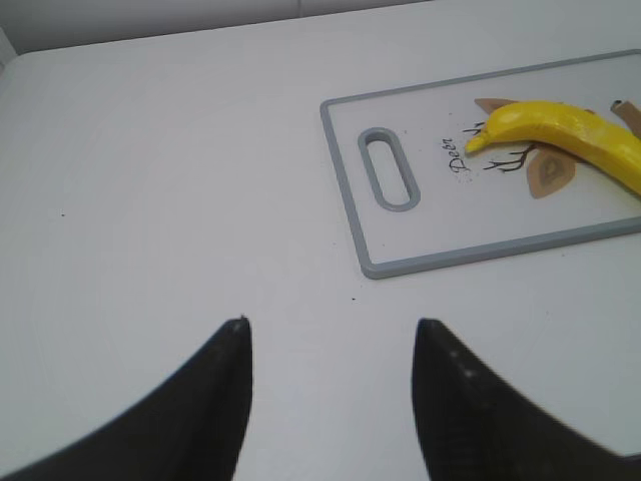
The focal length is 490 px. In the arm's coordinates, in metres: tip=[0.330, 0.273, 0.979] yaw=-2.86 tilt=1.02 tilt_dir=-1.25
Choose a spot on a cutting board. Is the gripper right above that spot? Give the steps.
Cutting board: pixel (351, 180)
Spot straight below the gripper: below the picture
Offset right in the picture ≈ 0.010 m
Offset up in the picture ≈ 0.265 m
Picture right, in the arm's axes = (cos(yaw), sin(yaw)) = (cos(-2.86), sin(-2.86)) = (-0.961, -0.278)
Picture up, in the arm's axes = (-sin(yaw), cos(yaw)) = (0.278, -0.961)
Move = offset right × picture right + offset up × picture up = 0.010 × (-0.961, -0.278) + 0.265 × (0.278, -0.961) = (0.064, -0.257) m
Goal = tip + move = (0.330, 0.273) + (0.064, -0.257) = (0.394, 0.016) m
Length of the move = √(0.064² + (-0.257)²) = 0.265 m
Lined up (within 0.02 m)? 0.265 ≥ 0.02, so no
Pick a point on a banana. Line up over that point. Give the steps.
Banana: pixel (561, 135)
Spot straight below the gripper: below the picture
Offset right in the picture ≈ 0.195 m
Offset up in the picture ≈ 0.287 m
Picture right, in the arm's axes = (cos(yaw), sin(yaw)) = (cos(-2.86), sin(-2.86)) = (-0.961, -0.278)
Picture up, in the arm's axes = (-sin(yaw), cos(yaw)) = (0.278, -0.961)
Move = offset right × picture right + offset up × picture up = 0.195 × (-0.961, -0.278) + 0.287 × (0.278, -0.961) = (-0.108, -0.330) m
Goal = tip + move = (0.330, 0.273) + (-0.108, -0.330) = (0.222, -0.057) m
Length of the move = √((-0.108)² + (-0.330)²) = 0.347 m
Lined up before moving (within 0.02 m)? 0.347 ≥ 0.02, so no
